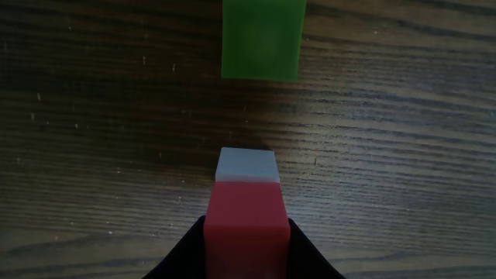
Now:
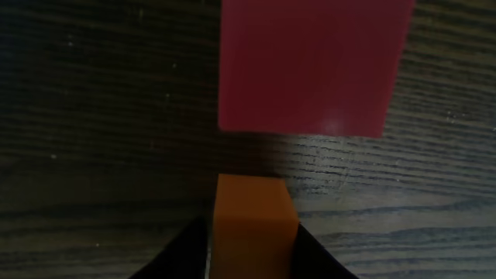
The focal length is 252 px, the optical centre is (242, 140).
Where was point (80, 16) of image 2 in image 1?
[123, 156]
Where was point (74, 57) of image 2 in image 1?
[120, 178]
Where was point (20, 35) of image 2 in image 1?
[88, 168]
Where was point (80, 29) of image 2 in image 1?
[124, 163]
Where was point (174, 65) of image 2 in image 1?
[183, 180]
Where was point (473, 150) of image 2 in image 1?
[395, 222]
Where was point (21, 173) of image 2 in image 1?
[90, 242]
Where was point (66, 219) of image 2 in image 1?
[118, 267]
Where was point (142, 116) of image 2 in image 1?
[164, 209]
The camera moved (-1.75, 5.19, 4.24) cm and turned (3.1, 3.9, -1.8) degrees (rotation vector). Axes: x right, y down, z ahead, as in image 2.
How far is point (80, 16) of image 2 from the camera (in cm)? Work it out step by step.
In image 1: (123, 156)
Lens distortion: small
Corrected for the turn = (123, 156) rotated by (-3.1, -3.9, 1.8) degrees = (100, 166)
Disparity in y = 166 − 16 = 150 px
Pixels from centre = 166 − 140 = 26 px
Depth = (focal length × move down − pixels from centre × move ahead) ÷ disparity = (252 × 5.19 − 26 × 4.24) ÷ 150 = (1307.88 − 110.24) ÷ 150 = 1197.64 ÷ 150 = 8.0 cm
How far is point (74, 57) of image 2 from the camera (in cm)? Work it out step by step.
In image 1: (120, 178)
Lens distortion: small
Corrected for the turn = (120, 178) rotated by (-3.1, -3.9, 1.8) degrees = (95, 189)
Disparity in y = 189 − 57 = 132 px
Pixels from centre = 189 − 140 = 49 px
Depth = (focal length × move down − pixels from centre × move ahead) ÷ disparity = (252 × 5.19 − 49 × 4.24) ÷ 132 = (1307.88 − 207.76) ÷ 132 = 1100.12 ÷ 132 = 8.3 cm
